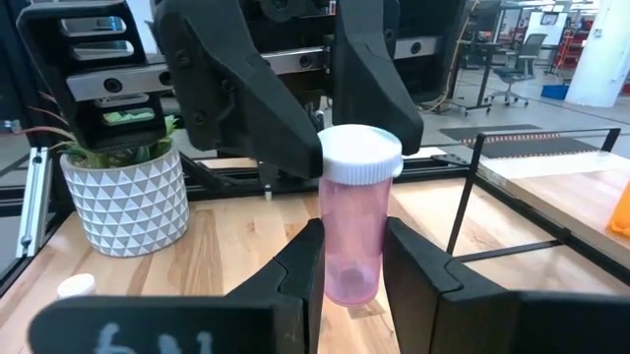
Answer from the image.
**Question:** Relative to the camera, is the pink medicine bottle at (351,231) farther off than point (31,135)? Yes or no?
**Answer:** No

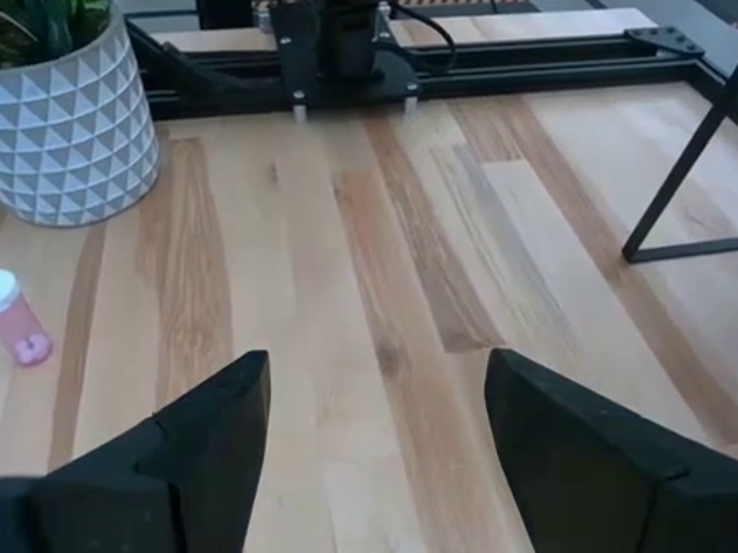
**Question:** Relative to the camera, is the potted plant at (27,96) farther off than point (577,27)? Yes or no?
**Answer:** No

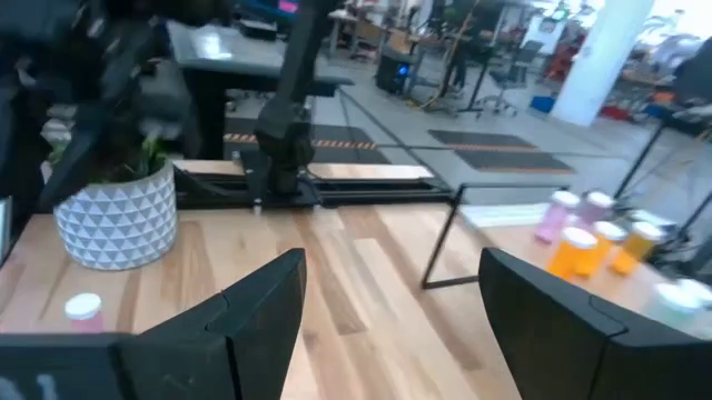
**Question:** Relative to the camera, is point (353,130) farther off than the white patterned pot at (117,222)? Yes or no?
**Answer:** Yes

